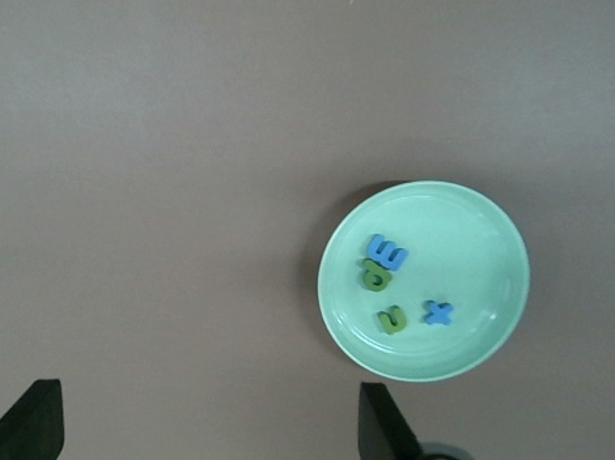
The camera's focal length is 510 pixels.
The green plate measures 19.9 cm across.
